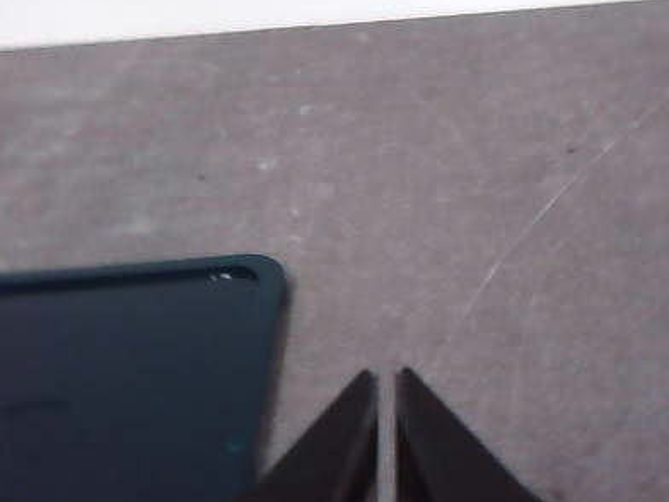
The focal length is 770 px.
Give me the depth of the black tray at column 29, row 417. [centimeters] 31.1 cm
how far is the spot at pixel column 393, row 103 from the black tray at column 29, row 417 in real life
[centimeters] 32.0 cm
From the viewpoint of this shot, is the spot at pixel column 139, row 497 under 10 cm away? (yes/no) No
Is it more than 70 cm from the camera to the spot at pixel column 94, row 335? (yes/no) No
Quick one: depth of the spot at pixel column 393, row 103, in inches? 21.0 in
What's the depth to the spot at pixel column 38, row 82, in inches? 25.4 in
